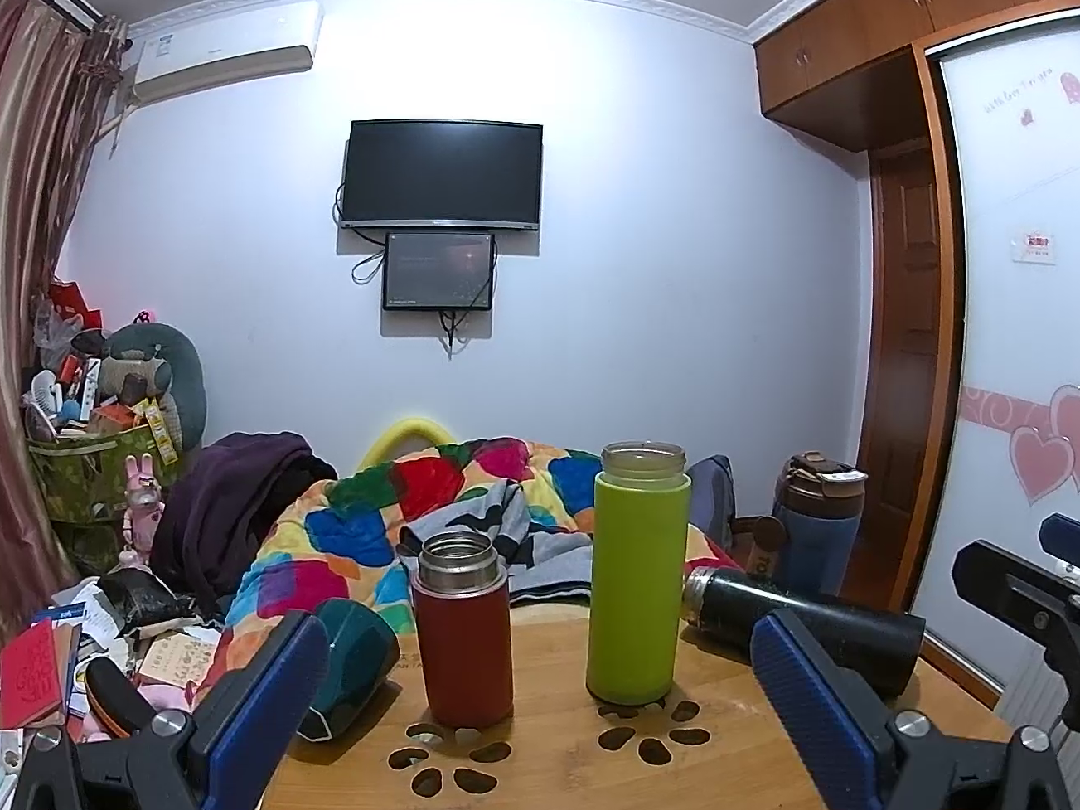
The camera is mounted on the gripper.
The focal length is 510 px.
Estimate how far from the lens the taller green cup is.
1. 8 centimeters
2. 59 centimeters
3. 16 centimeters
4. 31 centimeters

4. 31 centimeters

Can I get the width of the taller green cup?
1. 4 centimeters
2. 9 centimeters
3. 6 centimeters
4. 2 centimeters

3. 6 centimeters

If I drew a straight line from the wall-mounted television at (x=474, y=175) to the taller green cup at (x=640, y=537), how long would it be?
1. 180 centimeters
2. 268 centimeters

1. 180 centimeters

How far off is the wall-mounted television at (x=474, y=175) from whoever took this picture?
1. 80 centimeters
2. 167 centimeters
3. 345 centimeters
4. 714 centimeters

2. 167 centimeters

